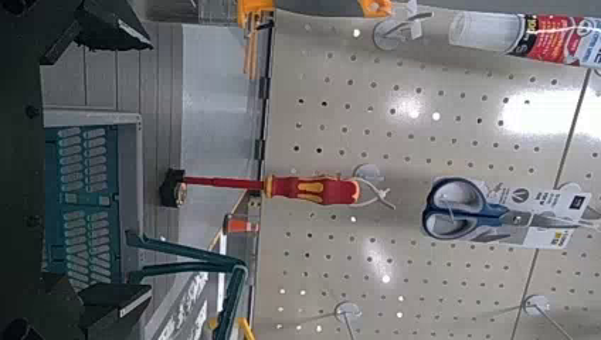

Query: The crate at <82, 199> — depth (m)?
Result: 0.300m
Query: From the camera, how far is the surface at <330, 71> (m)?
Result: 0.375m
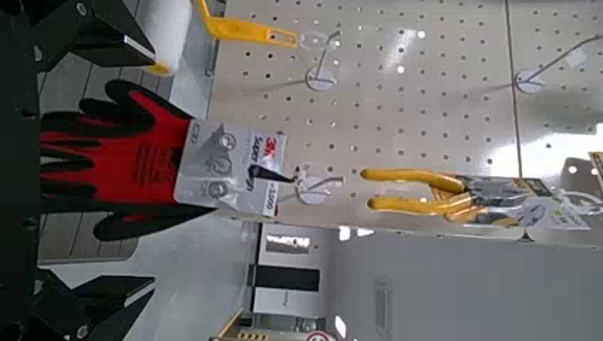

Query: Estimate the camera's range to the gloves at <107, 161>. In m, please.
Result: 0.251m
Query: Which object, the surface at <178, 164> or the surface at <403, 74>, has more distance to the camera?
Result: the surface at <403, 74>
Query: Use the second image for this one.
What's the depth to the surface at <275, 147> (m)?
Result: 0.280m
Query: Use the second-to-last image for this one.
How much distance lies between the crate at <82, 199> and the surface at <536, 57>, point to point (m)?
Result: 0.467m
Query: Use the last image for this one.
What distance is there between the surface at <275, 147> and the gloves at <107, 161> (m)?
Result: 0.139m
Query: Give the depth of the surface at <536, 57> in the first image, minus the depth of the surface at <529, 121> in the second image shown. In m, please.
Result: -0.102m
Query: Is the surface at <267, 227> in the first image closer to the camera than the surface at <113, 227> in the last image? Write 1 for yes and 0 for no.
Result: 0
